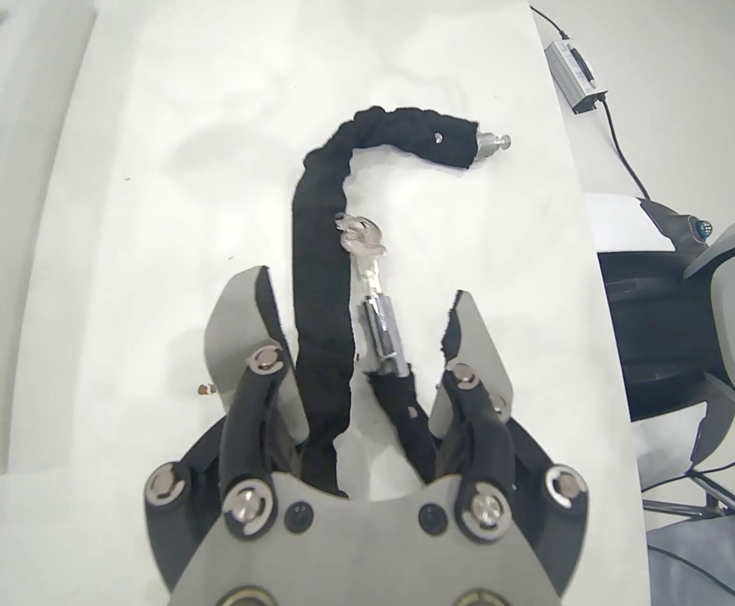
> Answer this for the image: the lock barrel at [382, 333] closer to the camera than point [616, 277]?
yes
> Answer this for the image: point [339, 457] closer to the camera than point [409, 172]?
yes
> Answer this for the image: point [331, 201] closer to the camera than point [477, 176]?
yes
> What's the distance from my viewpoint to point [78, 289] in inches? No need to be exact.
about 7in
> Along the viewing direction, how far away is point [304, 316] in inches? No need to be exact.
about 7in
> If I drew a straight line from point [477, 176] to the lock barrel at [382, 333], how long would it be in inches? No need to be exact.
about 6in
